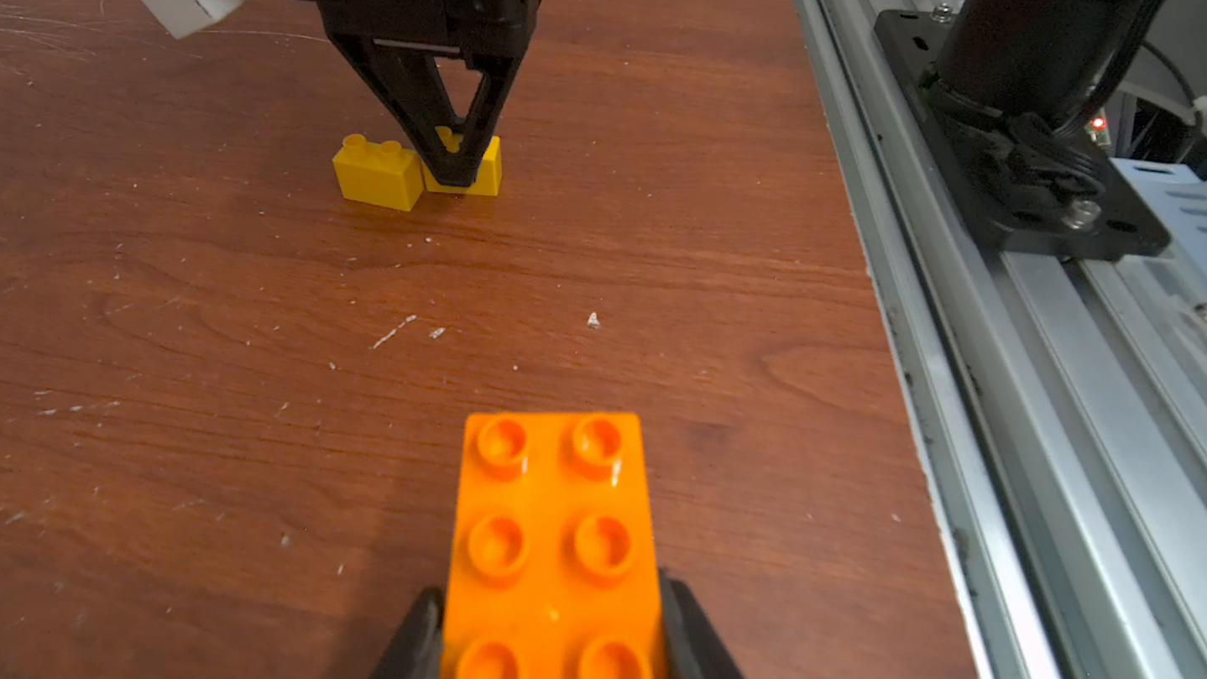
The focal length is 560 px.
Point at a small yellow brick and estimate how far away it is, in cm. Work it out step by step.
Pixel: (375, 169)
Edge pixels: (333, 163), (422, 180)
Size in pixels = √((422 - 333)² + (180 - 163)²) = 91 px
Actual size ≈ 3.6 cm
Distance = focal length · actual size / size in pixels = 560 · 3.6 / 91 = 22.2 cm
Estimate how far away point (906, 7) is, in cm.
37.6
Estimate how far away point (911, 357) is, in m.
0.212
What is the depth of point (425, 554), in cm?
14.8
